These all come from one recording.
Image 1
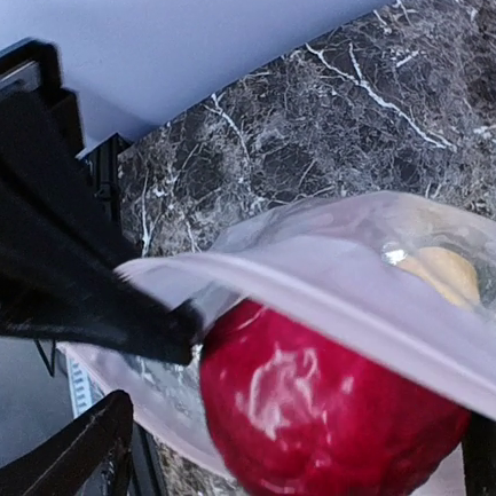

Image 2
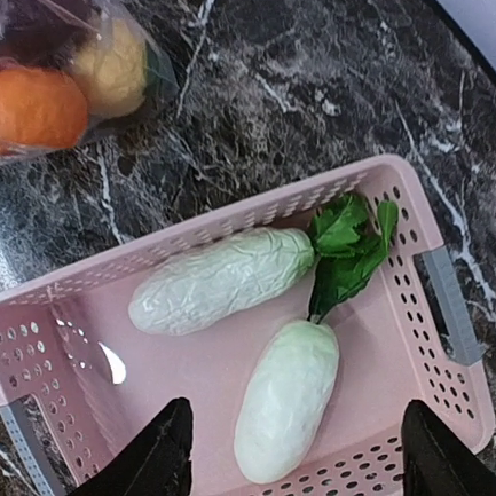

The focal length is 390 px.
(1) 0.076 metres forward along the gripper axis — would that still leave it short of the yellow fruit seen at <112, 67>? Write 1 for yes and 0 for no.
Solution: 1
